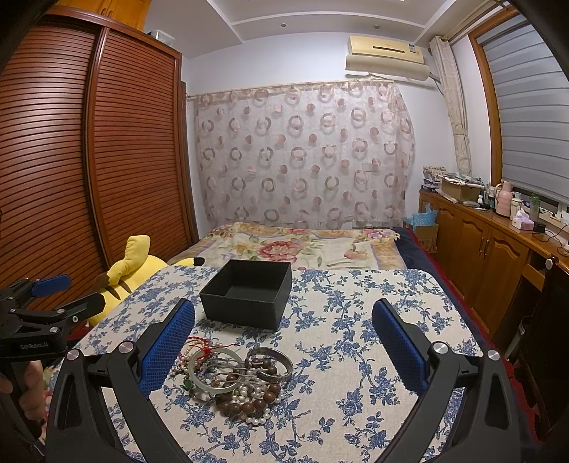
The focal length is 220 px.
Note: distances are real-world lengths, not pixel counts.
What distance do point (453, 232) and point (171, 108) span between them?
2225 mm

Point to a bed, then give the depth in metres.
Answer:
(302, 246), 1.337 metres

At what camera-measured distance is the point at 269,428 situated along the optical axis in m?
0.168

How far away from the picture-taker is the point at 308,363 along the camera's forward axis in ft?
0.836

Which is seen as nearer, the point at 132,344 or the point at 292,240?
the point at 132,344

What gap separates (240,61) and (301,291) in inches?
98.91

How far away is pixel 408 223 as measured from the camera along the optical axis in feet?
5.769

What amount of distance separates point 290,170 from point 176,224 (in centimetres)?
125.7

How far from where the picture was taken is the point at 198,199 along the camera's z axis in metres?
2.345

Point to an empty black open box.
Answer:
(247, 294)

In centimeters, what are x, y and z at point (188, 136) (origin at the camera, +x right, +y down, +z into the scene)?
(-105.4, -114.4, 207.5)

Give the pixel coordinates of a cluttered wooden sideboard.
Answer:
(491, 228)

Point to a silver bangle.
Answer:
(270,363)

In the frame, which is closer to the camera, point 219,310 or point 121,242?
point 219,310

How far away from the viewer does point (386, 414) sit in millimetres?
164

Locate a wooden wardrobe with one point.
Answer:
[89, 160]

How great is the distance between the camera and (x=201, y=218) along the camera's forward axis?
7.919 ft

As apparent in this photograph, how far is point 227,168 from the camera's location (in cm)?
220.1

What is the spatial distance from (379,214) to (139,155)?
212.1 cm

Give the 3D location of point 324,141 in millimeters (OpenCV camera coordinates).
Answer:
(405, -964, 1967)

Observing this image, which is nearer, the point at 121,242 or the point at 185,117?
the point at 121,242

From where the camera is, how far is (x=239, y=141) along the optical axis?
2.085m
